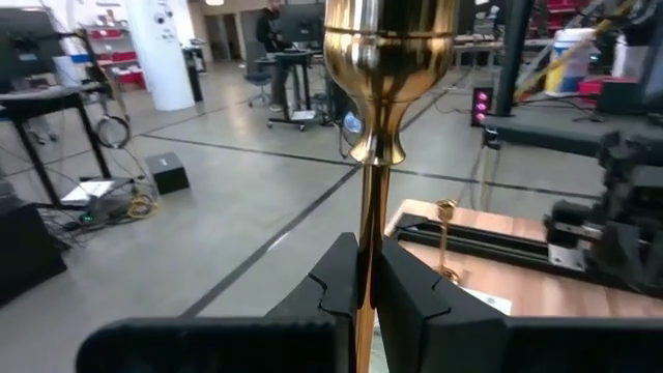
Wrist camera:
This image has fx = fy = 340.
Input: Which is the more distant of point (560, 231) and point (274, 159)?
Output: point (274, 159)
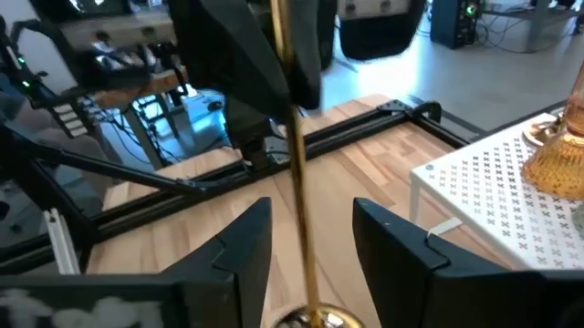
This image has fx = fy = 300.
Input: Which is the more distant of point (272, 72) and point (508, 178)?
Output: point (508, 178)
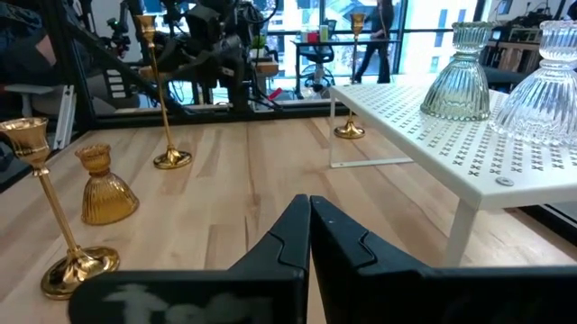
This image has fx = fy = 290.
Input: Which is the more distant of point (566, 184) and point (184, 179)?
Output: point (184, 179)
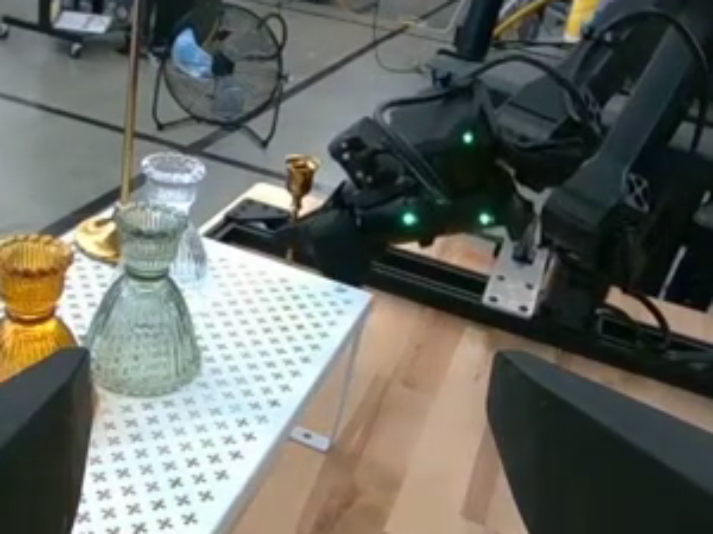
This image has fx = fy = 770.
Input: Which is the more distant of point (105, 60) and point (15, 494)?
Output: point (105, 60)
